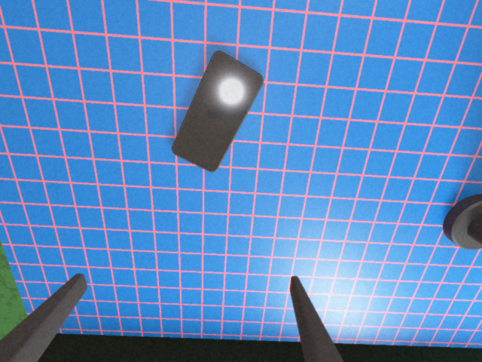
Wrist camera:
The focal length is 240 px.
In the direction the gripper is pointing, how far off is the phone? In m, please. Leave out the unit.

0.251

Determine if the end effector, advanced 0.14 m along its pointing direction, would still be short of pixel 149,164. Answer yes or no.

yes

how far is pixel 149,164 off the gripper centerline, left or right? In m, please. Leave out the unit. Positive means right.

-0.110

how much sideways and how much vertical for the gripper to target pixel 174,23
In m, please. Leave out the unit. Use signs: + is right and up.

(-0.058, 0.128)

Can you tell how far pixel 174,23 is from the camera? In m, please. Leave out the unit.

0.283

Range to pixel 29,217? In m, please. Leave out the unit.

0.377

Pixel 29,217, left or right of the fingertips, and how much? In m, please. Leave out the unit. Use signs: + is right.

-0.306

